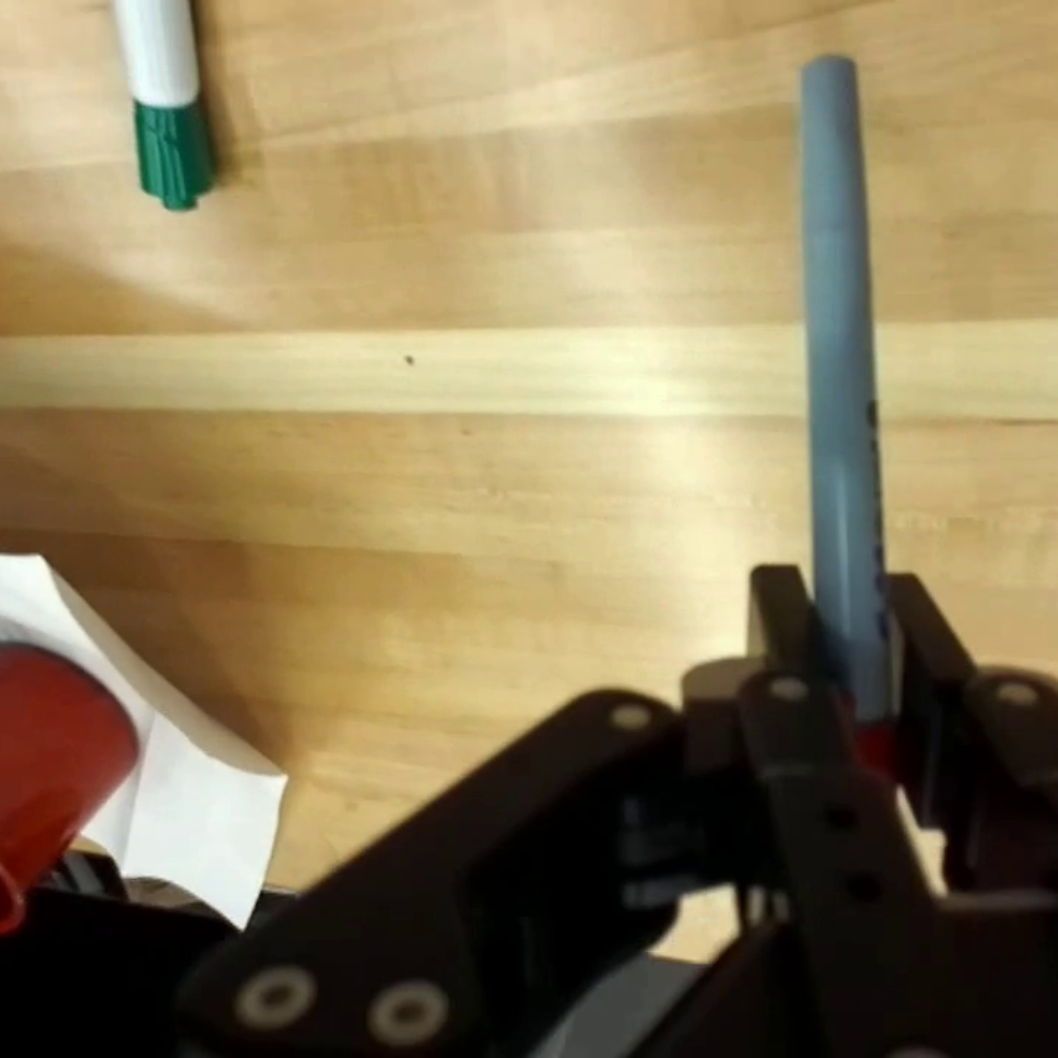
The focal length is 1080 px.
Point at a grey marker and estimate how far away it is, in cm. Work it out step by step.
Pixel: (841, 328)
Opposite edges: (822, 58), (857, 718)
Size in pixels = √((857 - 822)² + (718 - 58)²) = 661 px
Real size ≈ 9.6 cm
Distance from the camera = focal length × real size / size in pixels = 1080 × 9.6 / 661 = 15.7 cm
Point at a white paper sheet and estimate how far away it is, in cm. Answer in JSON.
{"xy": [181, 825], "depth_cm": 49.1}
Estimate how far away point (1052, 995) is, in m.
0.08
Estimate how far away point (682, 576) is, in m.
0.33
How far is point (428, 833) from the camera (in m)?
0.10
